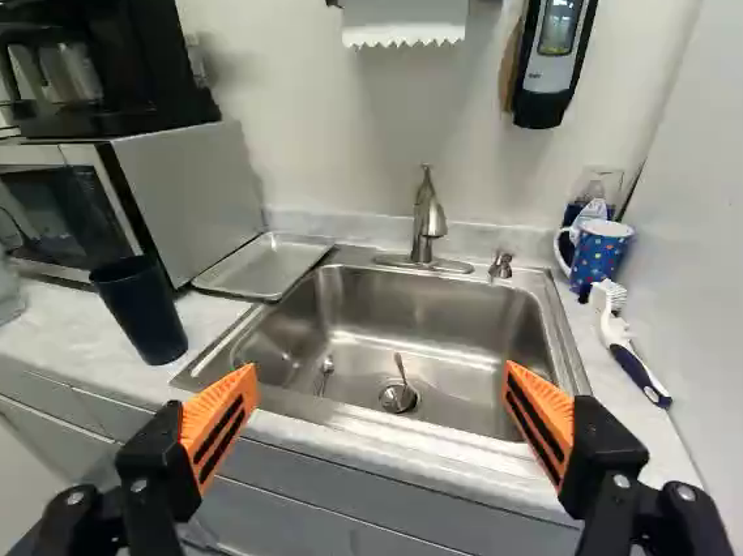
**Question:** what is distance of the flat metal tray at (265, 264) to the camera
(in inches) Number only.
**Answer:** 32.3

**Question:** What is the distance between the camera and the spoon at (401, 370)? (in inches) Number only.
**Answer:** 30.9

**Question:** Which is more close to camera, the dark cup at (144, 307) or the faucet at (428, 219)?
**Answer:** dark cup

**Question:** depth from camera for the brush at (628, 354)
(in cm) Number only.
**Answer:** 48.4

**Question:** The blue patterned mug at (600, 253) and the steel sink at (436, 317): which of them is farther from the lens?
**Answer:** steel sink

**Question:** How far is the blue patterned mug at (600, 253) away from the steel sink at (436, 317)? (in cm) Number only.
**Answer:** 36.9

